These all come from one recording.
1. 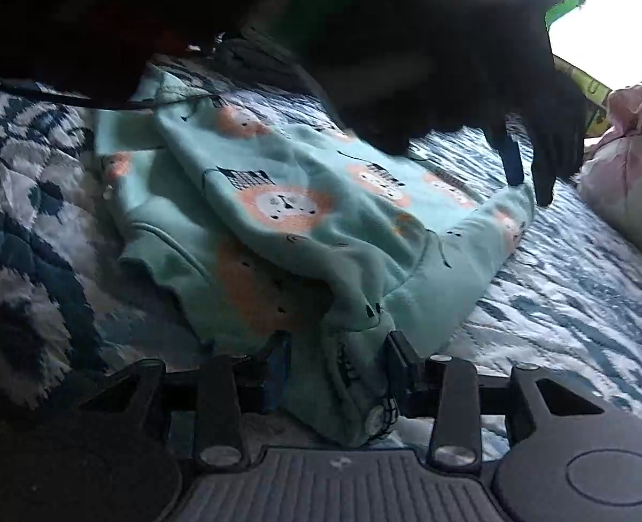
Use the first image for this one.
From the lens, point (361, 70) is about 17.3 cm away.
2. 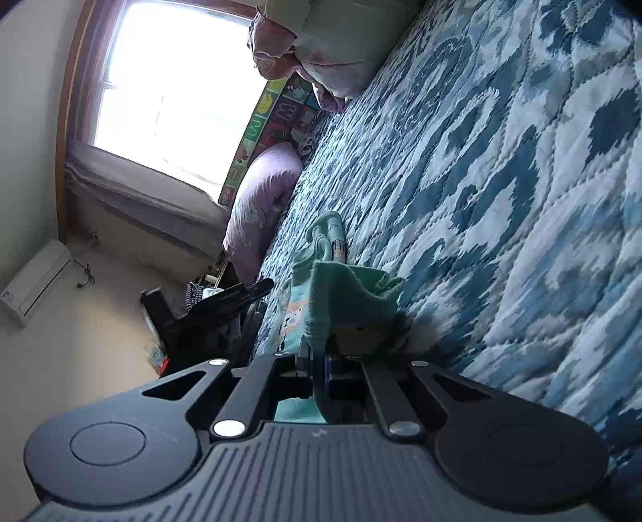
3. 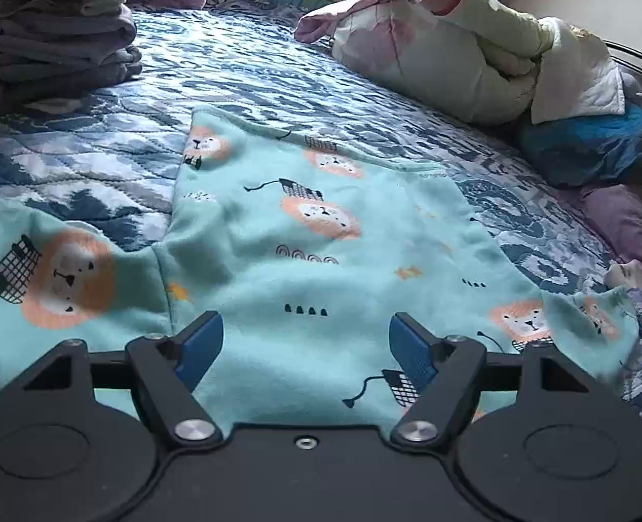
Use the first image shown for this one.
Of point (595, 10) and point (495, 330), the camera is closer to point (495, 330).
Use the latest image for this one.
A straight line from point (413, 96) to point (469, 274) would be 72.2 cm long.
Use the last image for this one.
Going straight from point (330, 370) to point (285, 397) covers 3.1 cm.
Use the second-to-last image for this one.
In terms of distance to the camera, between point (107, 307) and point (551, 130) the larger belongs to point (107, 307).
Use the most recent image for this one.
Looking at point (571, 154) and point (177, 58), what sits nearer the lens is point (177, 58).
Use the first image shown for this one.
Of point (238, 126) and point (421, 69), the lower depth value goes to point (421, 69).
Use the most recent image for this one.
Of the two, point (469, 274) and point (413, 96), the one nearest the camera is point (469, 274).
